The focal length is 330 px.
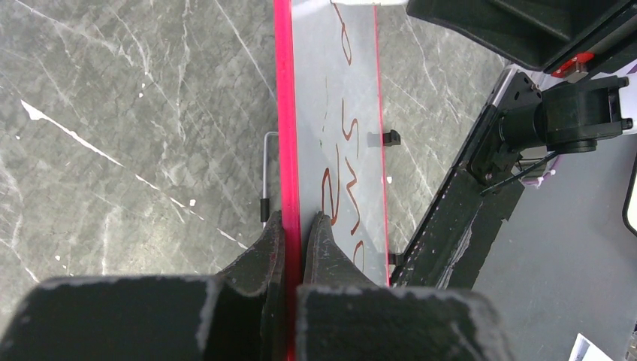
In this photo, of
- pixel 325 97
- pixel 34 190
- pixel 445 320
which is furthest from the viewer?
pixel 34 190

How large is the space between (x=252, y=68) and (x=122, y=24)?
0.134 meters

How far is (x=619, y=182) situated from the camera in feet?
1.987

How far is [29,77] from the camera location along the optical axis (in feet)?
0.975

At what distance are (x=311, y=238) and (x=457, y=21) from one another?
5.66 inches

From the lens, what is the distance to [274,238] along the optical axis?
10.7 centimetres

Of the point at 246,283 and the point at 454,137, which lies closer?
the point at 246,283

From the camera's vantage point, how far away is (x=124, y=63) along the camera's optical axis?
1.063ft

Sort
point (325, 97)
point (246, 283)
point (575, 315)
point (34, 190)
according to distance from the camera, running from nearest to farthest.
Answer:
point (246, 283), point (325, 97), point (34, 190), point (575, 315)

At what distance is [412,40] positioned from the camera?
45.3cm

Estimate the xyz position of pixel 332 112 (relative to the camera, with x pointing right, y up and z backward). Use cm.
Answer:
(0.8, 3.8, -17.4)

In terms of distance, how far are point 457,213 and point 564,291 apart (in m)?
0.264

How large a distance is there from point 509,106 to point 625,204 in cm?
31.1

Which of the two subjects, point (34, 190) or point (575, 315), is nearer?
point (34, 190)

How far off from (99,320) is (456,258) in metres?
0.485

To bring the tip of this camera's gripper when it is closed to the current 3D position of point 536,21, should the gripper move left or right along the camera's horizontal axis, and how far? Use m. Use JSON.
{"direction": "right", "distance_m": 0.112}

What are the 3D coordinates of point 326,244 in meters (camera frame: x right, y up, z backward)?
(0.003, -0.019, -0.102)

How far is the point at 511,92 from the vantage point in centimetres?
50.6

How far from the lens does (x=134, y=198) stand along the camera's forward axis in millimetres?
322

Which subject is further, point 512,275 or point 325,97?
point 512,275

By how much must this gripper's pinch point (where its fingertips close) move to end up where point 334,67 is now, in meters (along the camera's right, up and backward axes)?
(0.016, 0.082, -0.033)

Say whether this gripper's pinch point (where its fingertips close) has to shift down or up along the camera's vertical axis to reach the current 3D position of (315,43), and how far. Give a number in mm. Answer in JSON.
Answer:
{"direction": "up", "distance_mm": 82}

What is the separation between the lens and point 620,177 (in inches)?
23.96

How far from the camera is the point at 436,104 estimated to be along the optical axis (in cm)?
46.2

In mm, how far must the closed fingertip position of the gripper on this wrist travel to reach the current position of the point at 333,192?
29

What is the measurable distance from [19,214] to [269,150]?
0.784 feet

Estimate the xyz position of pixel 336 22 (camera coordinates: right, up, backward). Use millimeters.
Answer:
(11, 95, -192)
